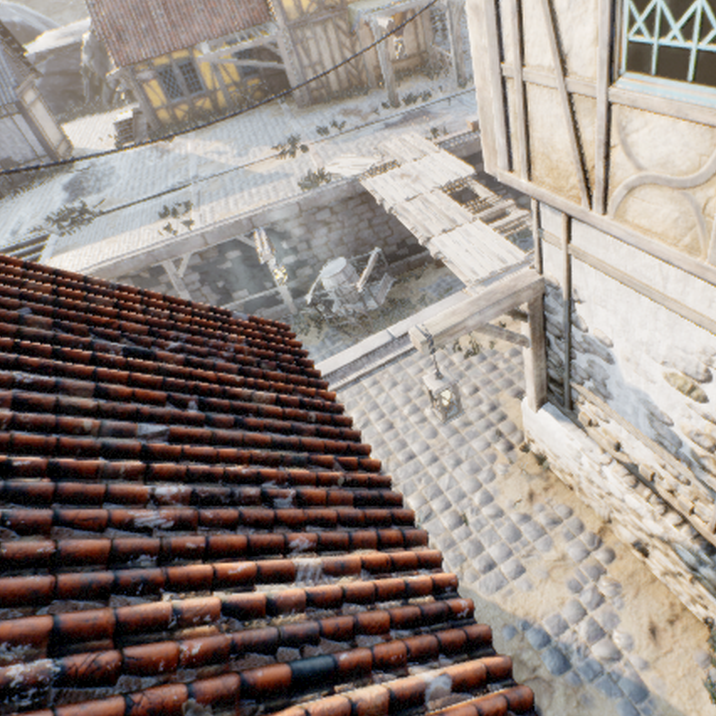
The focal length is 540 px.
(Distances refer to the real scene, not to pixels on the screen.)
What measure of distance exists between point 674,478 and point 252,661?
447 cm

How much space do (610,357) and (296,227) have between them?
12.6m

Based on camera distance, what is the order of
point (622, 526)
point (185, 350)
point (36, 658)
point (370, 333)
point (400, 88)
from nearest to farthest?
point (36, 658) < point (185, 350) < point (622, 526) < point (370, 333) < point (400, 88)

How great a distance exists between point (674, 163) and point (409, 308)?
12.8 meters

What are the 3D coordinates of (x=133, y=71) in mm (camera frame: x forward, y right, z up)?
(22881, -9169, 11884)

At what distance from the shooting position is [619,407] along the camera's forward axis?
213 inches

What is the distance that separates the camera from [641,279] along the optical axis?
13.8ft

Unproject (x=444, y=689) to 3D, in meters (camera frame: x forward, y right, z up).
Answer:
(2.69, 0.44, -1.65)

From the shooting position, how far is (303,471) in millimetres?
3729

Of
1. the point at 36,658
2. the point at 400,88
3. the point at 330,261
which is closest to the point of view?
the point at 36,658

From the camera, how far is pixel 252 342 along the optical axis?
5193 millimetres

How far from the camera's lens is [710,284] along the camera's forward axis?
11.8 feet

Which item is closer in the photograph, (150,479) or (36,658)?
(36,658)

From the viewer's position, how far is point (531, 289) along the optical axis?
5.43 meters

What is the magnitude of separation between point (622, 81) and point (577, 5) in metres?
0.58

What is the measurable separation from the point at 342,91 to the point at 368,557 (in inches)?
887

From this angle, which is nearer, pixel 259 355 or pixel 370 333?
pixel 259 355

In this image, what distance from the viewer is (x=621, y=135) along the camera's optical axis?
3.47 metres

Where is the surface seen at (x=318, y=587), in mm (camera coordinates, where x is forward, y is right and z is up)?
(2904, -195, -1209)

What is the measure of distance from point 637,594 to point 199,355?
5.25 metres

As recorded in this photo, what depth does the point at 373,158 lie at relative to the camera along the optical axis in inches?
634

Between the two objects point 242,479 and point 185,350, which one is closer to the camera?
point 242,479

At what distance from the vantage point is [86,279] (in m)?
4.84
